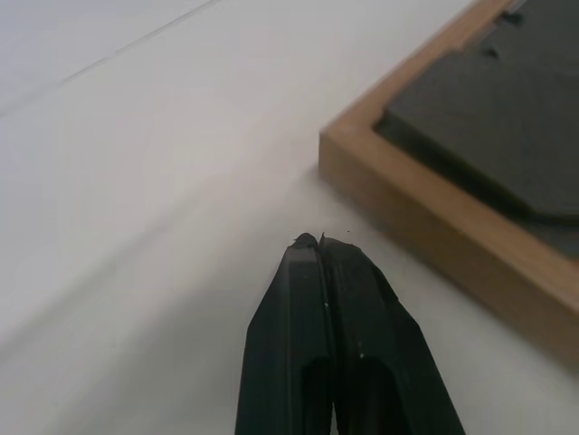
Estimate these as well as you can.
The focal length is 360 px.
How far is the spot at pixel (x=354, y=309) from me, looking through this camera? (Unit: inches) It's roughly 2.5 in from the lens.
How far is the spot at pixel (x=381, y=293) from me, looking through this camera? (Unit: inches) It's roughly 2.7 in from the lens.
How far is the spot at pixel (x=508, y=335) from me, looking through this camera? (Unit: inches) It's roughly 3.7 in from the lens.
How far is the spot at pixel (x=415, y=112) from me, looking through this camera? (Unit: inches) It's roughly 3.7 in from the lens.
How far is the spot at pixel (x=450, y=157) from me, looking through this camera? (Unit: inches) It's roughly 3.4 in from the lens.
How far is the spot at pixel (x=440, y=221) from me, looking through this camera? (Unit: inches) It's roughly 3.3 in from the lens.
